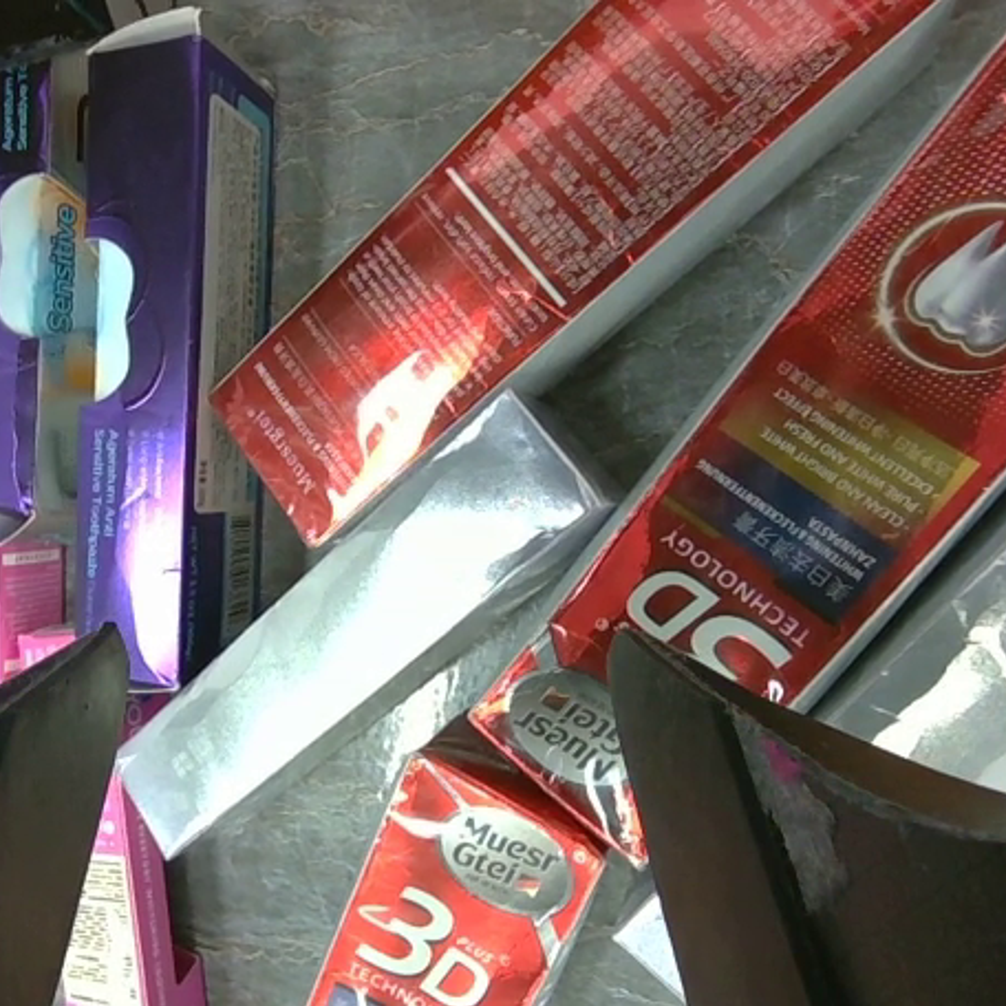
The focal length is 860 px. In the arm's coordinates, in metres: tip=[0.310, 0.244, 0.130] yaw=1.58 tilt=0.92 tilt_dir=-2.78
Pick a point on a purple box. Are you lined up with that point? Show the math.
Purple box: pixel (184, 122)
Where the gripper would land if lowered straight down: (487, 609)
Gap right in the image ≈ -0.084 m
Gap up in the image ≈ 0.134 m
Image right, in the arm's axes = (cos(yaw), sin(yaw)) = (cos(1.58), sin(1.58)) = (-0.009, 1.000)
Image up, in the arm's axes = (-sin(yaw), cos(yaw)) = (-1.000, -0.009)
Move = gap right * image right + gap up * image up = -0.084 * (-0.009, 1.000) + 0.134 * (-1.000, -0.009) = (-0.133, -0.085) m
Goal = tip + move = (0.310, 0.244) + (-0.133, -0.085) = (0.177, 0.159) m
Length of the move = sqrt((-0.133)^2 + (-0.085)^2) = 0.158 m
Lined up (within 0.02 m)? 0.158 >= 0.02, so no
